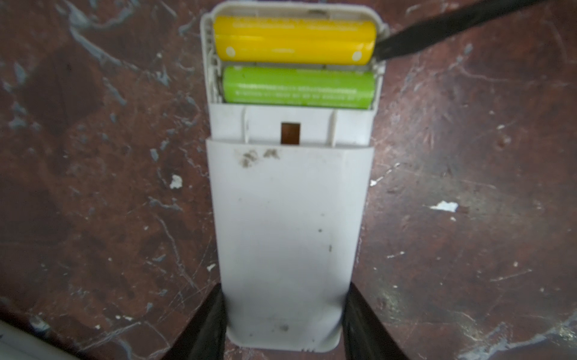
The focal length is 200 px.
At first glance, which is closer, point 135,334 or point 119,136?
point 119,136

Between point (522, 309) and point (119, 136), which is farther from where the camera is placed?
point (522, 309)

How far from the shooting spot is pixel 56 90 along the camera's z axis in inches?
2.86

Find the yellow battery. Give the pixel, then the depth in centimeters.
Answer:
[293,39], 5.4 centimeters

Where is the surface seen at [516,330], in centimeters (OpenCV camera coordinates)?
(12.4, 7.7, 11.0)

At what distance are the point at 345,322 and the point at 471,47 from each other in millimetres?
110

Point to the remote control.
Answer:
(287, 233)

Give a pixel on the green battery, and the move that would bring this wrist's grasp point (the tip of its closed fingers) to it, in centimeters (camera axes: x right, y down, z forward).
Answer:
(298, 87), offset (0.4, -7.5, -3.7)

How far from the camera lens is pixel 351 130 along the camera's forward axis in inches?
2.40

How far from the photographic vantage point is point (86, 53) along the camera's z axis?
69 millimetres

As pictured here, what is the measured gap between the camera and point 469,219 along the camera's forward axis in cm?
8.8

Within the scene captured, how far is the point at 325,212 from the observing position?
2.64 inches

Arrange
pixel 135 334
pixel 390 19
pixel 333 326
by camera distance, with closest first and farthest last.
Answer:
pixel 390 19, pixel 333 326, pixel 135 334

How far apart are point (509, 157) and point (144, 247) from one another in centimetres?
15.9

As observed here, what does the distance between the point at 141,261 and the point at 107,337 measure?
6.1 centimetres

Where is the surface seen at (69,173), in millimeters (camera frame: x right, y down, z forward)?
(-90, -2, 83)

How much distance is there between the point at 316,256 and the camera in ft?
0.240

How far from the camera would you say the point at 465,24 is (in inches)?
2.49

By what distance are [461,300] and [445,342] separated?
30 millimetres

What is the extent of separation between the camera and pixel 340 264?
76mm
